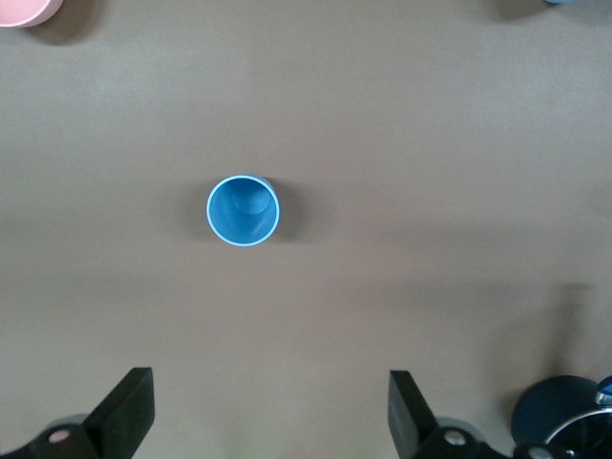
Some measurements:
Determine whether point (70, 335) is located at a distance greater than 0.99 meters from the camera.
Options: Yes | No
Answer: No
